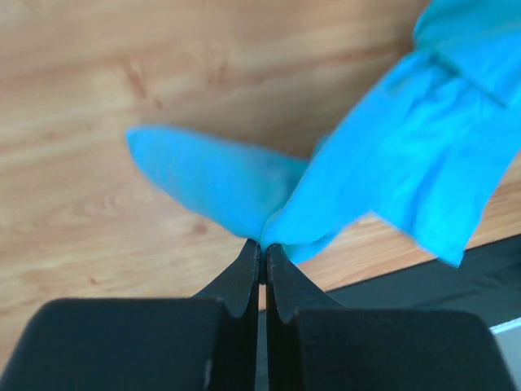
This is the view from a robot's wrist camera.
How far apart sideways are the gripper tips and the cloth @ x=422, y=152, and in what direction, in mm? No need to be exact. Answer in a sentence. The side offset from the fingertips to the cloth works out to 186 mm to the right.
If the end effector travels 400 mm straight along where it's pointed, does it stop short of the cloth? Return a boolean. False
